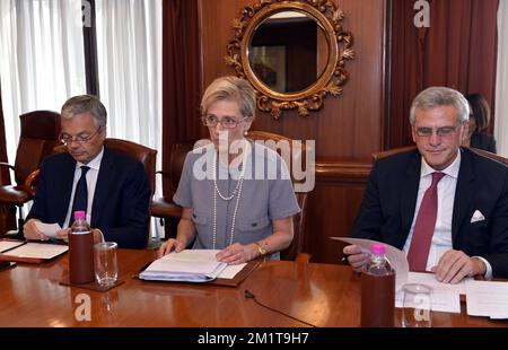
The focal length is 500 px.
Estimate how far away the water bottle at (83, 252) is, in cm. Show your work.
Endpoints: (80, 210), (81, 284)
True size ≈ 21.9 cm
Size in the image = sqrt((81 - 80)^2 + (284 - 210)^2) = 74 px
Distance from the camera = focal length * true size / size in the image = 500 * 21.9 / 74 = 148.0 cm
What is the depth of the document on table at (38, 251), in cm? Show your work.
Endpoints: (0, 254), (68, 246)
True size ≈ 24.9 cm
Size in the image = sqrt((68 - 0)^2 + (254 - 246)^2) = 68 px
Distance from the camera = focal length * true size / size in the image = 500 * 24.9 / 68 = 183.1 cm
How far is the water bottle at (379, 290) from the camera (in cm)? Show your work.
Endpoints: (379, 243), (377, 327)
True size ≈ 18.6 cm
Size in the image = sqrt((379 - 377)^2 + (327 - 243)^2) = 84 px
Distance from the camera = focal length * true size / size in the image = 500 * 18.6 / 84 = 110.7 cm
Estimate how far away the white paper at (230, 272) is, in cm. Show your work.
Endpoints: (217, 278), (247, 263)
True size ≈ 10.5 cm
Size in the image = sqrt((247 - 217)^2 + (278 - 263)^2) = 34 px
Distance from the camera = focal length * true size / size in the image = 500 * 10.5 / 34 = 154.4 cm
